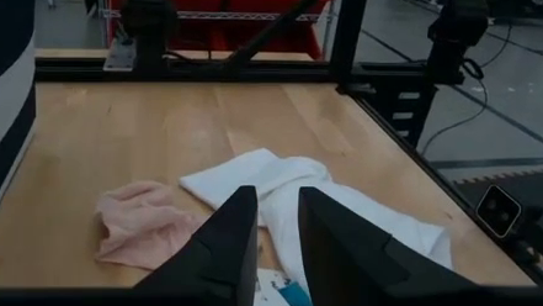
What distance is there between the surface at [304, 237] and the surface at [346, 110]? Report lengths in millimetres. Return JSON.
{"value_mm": 600}
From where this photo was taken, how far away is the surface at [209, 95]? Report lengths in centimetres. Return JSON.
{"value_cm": 67.0}
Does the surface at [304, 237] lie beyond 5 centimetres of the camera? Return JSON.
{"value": true}
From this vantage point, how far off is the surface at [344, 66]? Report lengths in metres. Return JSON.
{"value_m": 0.783}
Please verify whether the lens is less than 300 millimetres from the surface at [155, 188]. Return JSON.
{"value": false}
